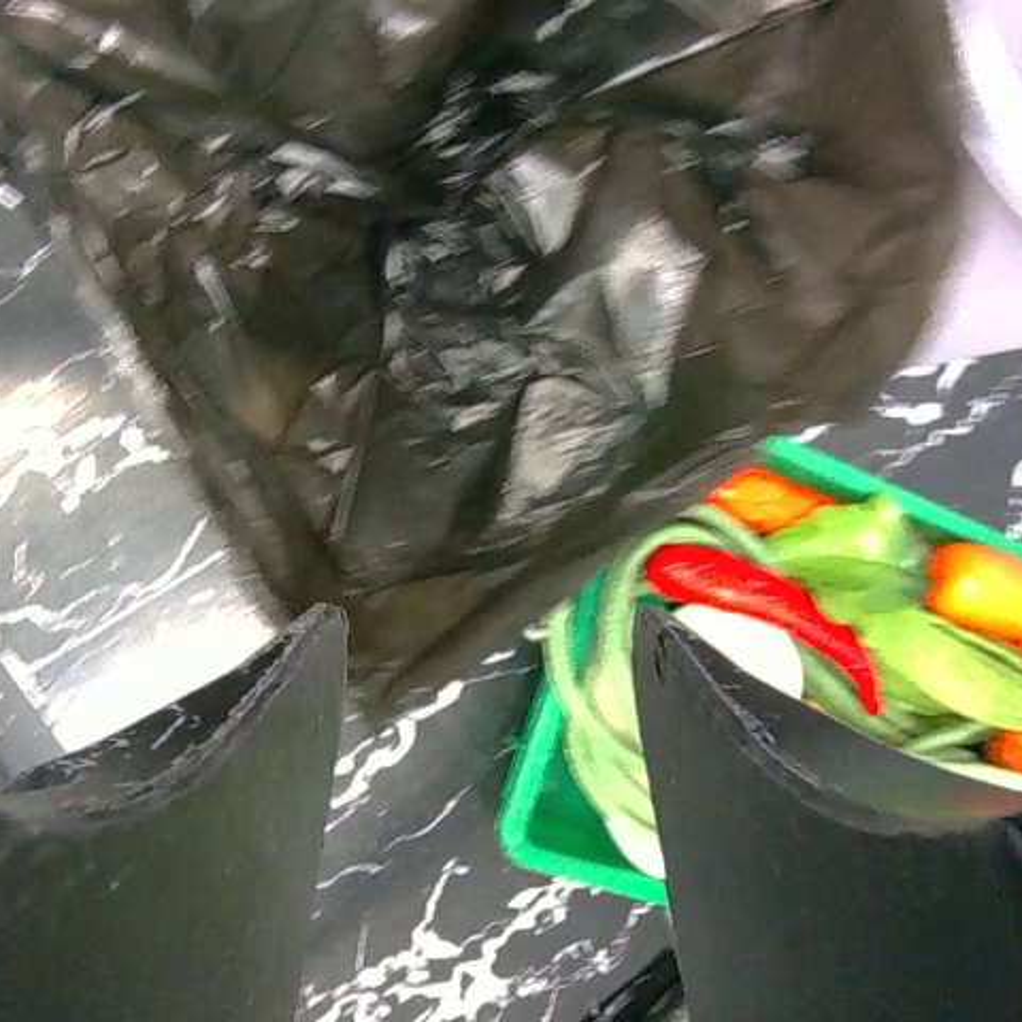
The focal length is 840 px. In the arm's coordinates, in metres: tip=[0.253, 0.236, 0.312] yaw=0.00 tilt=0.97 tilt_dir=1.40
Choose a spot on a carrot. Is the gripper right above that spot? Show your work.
Carrot: pixel (988, 590)
Going straight down, the gripper lands at: (413, 611)
Gap right in the image ≈ 0.323 m
Gap up in the image ≈ 0.002 m
Image right, in the arm's axes = (cos(yaw), sin(yaw)) = (cos(0.00), sin(0.00)) = (1.000, 0.000)
Image up, in the arm's axes = (-sin(yaw), cos(yaw)) = (0.000, 1.000)
Move = gap right × image right + gap up × image up = 0.323 × (1.000, 0.000) + 0.002 × (0.000, 1.000) = (0.323, 0.002) m
Goal = tip + move = (0.253, 0.236) + (0.323, 0.002) = (0.576, 0.238) m
Length of the move = √(0.323² + 0.002²) = 0.323 m
Lined up (within 0.02 m)? 0.323 ≥ 0.02, so no
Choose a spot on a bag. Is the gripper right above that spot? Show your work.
Bag: pixel (473, 275)
Going straight down, the gripper lands at: (413, 611)
Gap right in the image ≈ 0.019 m
Gap up in the image ≈ 0.107 m
Image right, in the arm's axes = (cos(yaw), sin(yaw)) = (cos(0.00), sin(0.00)) = (1.000, 0.000)
Image up, in the arm's axes = (-sin(yaw), cos(yaw)) = (0.000, 1.000)
Move = gap right × image right + gap up × image up = 0.019 × (1.000, 0.000) + 0.107 × (0.000, 1.000) = (0.019, 0.107) m
Goal = tip + move = (0.253, 0.236) + (0.019, 0.107) = (0.272, 0.343) m
Length of the move = √(0.019² + 0.107²) = 0.109 m
Lined up (within 0.02 m)? 0.109 ≥ 0.02, so no
